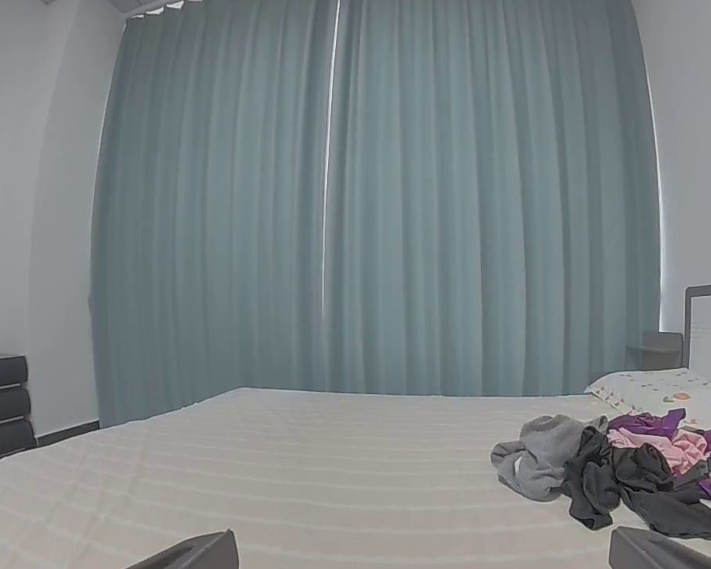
<question>Out of the spot at column 274, row 107 and the spot at column 502, row 375, which is closer in?
(a) the spot at column 502, row 375
(b) the spot at column 274, row 107</question>
<answer>(a)</answer>
<question>So is the spot at column 410, row 437 further from the camera than 7 feet, would you say?
(a) Yes
(b) No</question>
<answer>(b)</answer>
<question>What's the distance from my viewpoint to the spot at column 312, row 336?
(a) 3.1 feet
(b) 1.4 feet
(c) 6.8 feet</question>
<answer>(c)</answer>
<question>Give the depth of the spot at column 168, row 109 relative to the camera.
(a) 4.1 feet
(b) 5.7 feet
(c) 8.1 feet
(d) 2.9 feet</question>
<answer>(c)</answer>
<question>depth from camera for the spot at column 341, row 369
(a) 11.9 feet
(b) 6.6 feet
(c) 21.5 feet</question>
<answer>(b)</answer>
<question>Guess how far the spot at column 142, row 371 is from the lens.
(a) 7.8 feet
(b) 4.0 feet</question>
<answer>(a)</answer>
